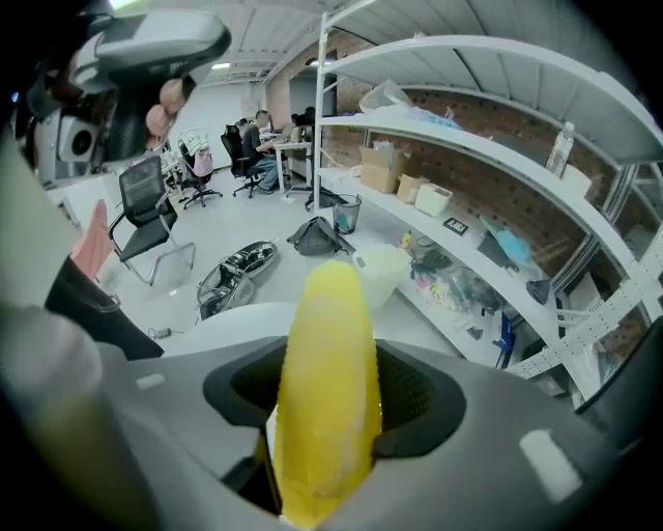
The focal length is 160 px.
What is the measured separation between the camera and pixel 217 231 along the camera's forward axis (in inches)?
59.61

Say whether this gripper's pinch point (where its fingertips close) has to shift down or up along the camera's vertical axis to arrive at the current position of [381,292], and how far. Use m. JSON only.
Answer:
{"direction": "down", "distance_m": 0.114}

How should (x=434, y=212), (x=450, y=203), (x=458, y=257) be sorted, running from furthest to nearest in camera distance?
(x=450, y=203)
(x=434, y=212)
(x=458, y=257)

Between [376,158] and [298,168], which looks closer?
[376,158]

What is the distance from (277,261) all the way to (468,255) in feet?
4.14

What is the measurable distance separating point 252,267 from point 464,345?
1.39 metres

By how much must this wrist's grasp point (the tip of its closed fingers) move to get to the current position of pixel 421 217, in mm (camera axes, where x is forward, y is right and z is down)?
(606, 445, -283)

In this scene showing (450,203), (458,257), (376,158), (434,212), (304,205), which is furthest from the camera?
(304,205)

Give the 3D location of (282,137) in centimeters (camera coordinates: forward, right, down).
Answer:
(204.4, -83.3, -201.4)

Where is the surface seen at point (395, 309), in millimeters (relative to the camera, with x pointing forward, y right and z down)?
(993, 412, 316)

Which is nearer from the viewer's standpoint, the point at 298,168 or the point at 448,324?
the point at 448,324

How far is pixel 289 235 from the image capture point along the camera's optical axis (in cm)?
151.6

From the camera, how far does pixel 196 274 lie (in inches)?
42.29

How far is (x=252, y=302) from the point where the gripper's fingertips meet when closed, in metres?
1.04

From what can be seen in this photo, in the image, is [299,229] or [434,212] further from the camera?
[299,229]

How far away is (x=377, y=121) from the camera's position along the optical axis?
2.058 ft

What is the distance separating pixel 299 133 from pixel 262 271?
2.35 meters

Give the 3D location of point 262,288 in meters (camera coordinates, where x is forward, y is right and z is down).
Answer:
(1.054, -0.513, 0.186)

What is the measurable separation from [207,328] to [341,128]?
7.448ft

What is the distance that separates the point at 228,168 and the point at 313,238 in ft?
15.84

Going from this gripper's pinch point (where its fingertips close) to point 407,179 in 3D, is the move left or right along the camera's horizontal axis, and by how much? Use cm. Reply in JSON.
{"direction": "right", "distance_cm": 39.6}

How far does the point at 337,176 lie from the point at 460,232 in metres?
0.89

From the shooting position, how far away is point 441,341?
0.82m

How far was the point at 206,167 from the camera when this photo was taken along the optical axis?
1.67 meters

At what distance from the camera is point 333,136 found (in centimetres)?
177.5

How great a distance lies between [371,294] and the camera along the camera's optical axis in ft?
2.71

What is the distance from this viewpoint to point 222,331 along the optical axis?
0.22 m
